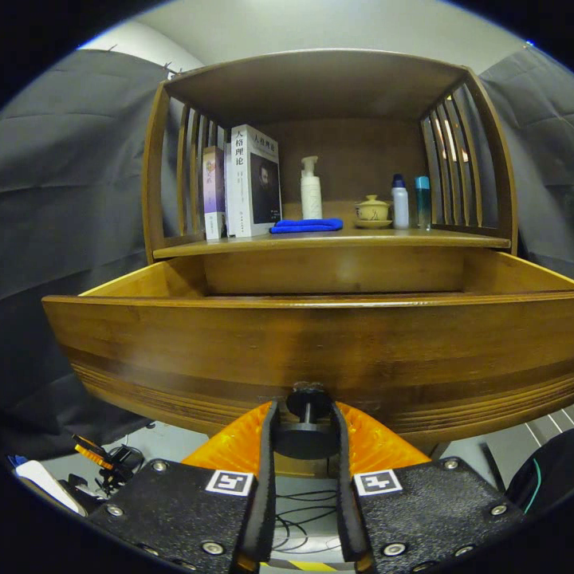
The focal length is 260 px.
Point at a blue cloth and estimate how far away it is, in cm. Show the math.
Location: (285, 226)
Endpoints: (273, 227), (342, 224)
Size in pixels = √((342 − 273)² + (227 − 224)²) = 69 px
True size ≈ 13.8 cm
Depth = focal length × true size / size in pixels = 260 × 13.8 / 69 = 52.0 cm
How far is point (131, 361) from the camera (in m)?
0.17
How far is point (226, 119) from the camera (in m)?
0.49
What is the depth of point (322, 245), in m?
0.32
